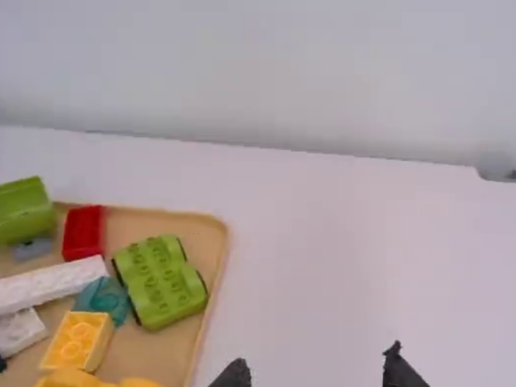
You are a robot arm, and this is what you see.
From the image, the width of the green block at (161, 280) is estimated at 0.056 m.
By my estimate, the green block at (161, 280) is 0.341 m from the camera.
The distance from the camera to the tray at (205, 234) comes out to 0.412 m.
